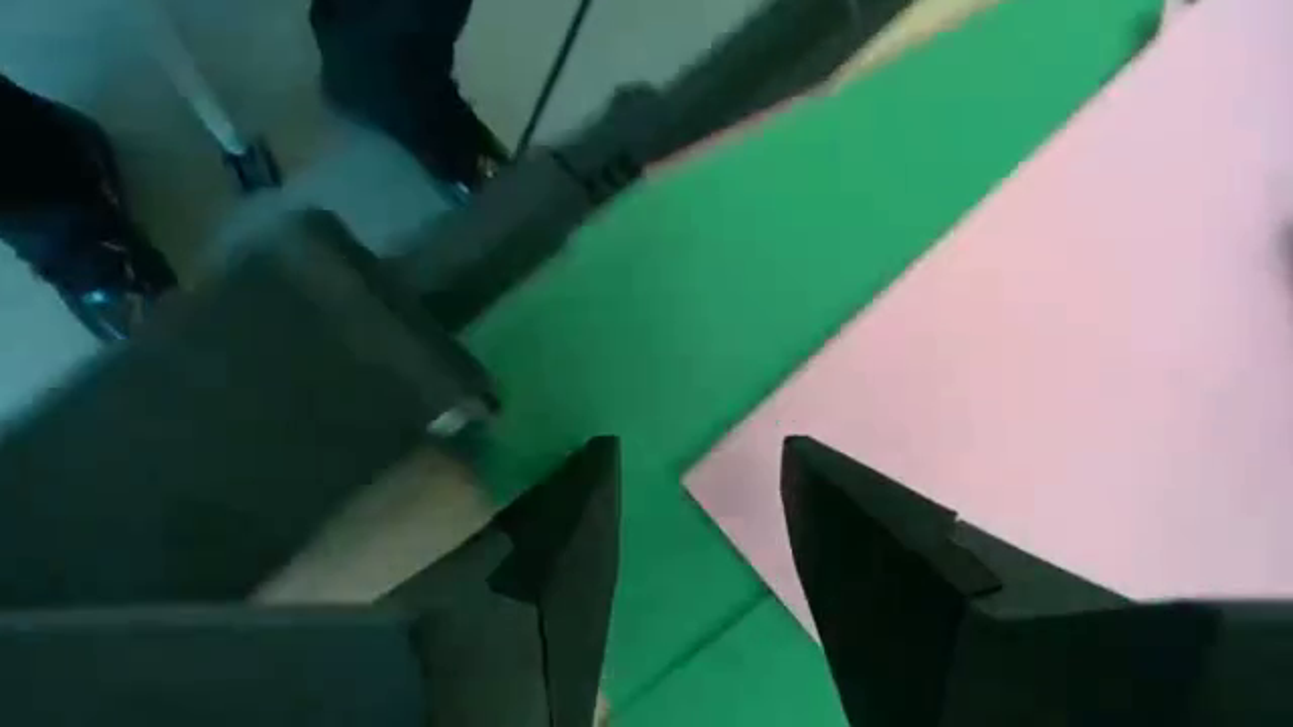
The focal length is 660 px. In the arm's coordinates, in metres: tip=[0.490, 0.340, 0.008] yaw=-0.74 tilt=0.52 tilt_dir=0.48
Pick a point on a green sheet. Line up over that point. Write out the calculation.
Green sheet: at (720, 271)
Spot straight below the gripper: (691, 474)
Error right in the picture ≈ 0.006 m
Error up in the picture ≈ 0.038 m
Picture right, in the arm's axes = (cos(yaw), sin(yaw)) = (cos(-0.74), sin(-0.74)) = (0.738, -0.674)
Picture up, in the arm's axes = (-sin(yaw), cos(yaw)) = (0.674, 0.738)
Move = error right * picture right + error up * picture up = 0.006 * (0.738, -0.674) + 0.038 * (0.674, 0.738) = (0.030, 0.024) m
Goal = tip + move = (0.490, 0.340) + (0.030, 0.024) = (0.520, 0.364) m
Distance to move = sqrt(0.030^2 + 0.024^2) = 0.038 m
Lined up to begin with (within 0.02 m)? 0.038 >= 0.02, so no
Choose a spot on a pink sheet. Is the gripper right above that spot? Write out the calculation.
Pink sheet: at (1057, 380)
Spot straight below the gripper: (691, 474)
Error right in the picture ≈ 0.082 m
Error up in the picture ≈ 0.020 m
Picture right, in the arm's axes = (cos(yaw), sin(yaw)) = (cos(-0.74), sin(-0.74)) = (0.738, -0.674)
Picture up, in the arm's axes = (-sin(yaw), cos(yaw)) = (0.674, 0.738)
Move = error right * picture right + error up * picture up = 0.082 * (0.738, -0.674) + 0.020 * (0.674, 0.738) = (0.074, -0.041) m
Goal = tip + move = (0.490, 0.340) + (0.074, -0.041) = (0.564, 0.299) m
Distance to move = sqrt(0.074^2 + (-0.041)^2) = 0.085 m
Lined up (within 0.02 m)? 0.085 >= 0.02, so no
